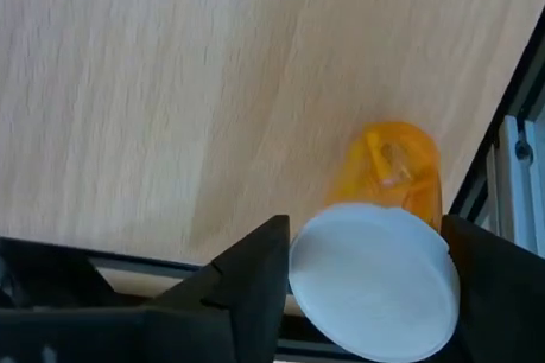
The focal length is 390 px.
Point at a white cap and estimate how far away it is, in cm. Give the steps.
Position in the image: (373, 271)
Edges: (291, 283), (458, 283)
Span in pixels = 458 − 291 = 167 px
Actual span ≈ 4.1 cm
Depth = focal length × actual span / span in pixels = 390 × 4.1 / 167 = 9.6 cm
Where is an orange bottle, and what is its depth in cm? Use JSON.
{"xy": [388, 177], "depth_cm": 12.7}
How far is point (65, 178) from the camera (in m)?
0.15
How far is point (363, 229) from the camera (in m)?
0.09
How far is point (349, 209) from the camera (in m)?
0.09
